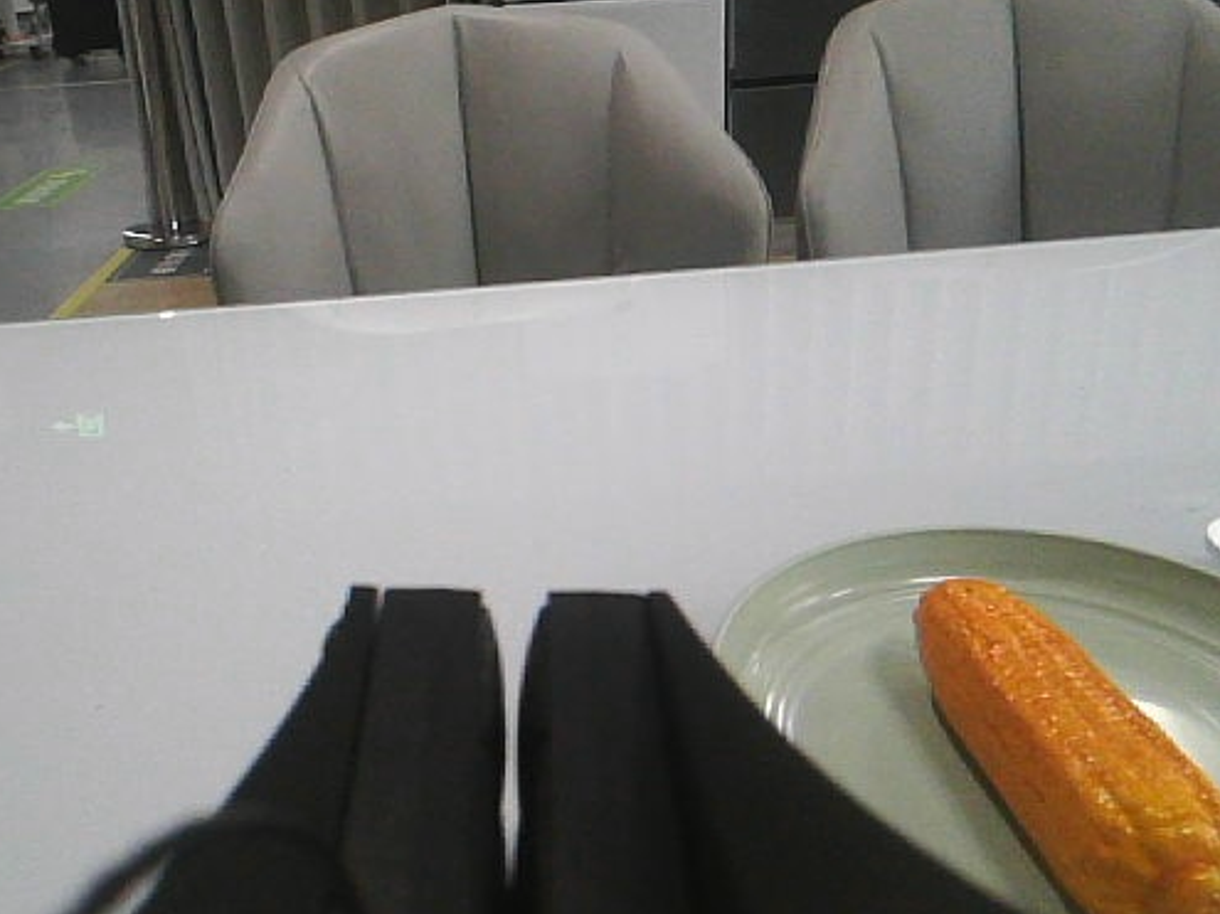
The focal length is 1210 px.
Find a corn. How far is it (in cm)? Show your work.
Position in the image: (1130, 826)
Endpoints: (1010, 810), (1132, 702)
Size in pixels = sqrt((1132 - 1010)^2 + (810 - 702)^2) = 163 px
Real size: about 4.4 cm
Distance = focal length * real size / size in pixels = 1210 * 4.4 / 163 = 32.7 cm
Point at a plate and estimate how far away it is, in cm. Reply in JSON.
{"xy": [817, 641], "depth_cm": 41.7}
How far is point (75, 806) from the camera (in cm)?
39.3
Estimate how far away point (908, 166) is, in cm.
115.0
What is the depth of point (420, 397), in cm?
69.3
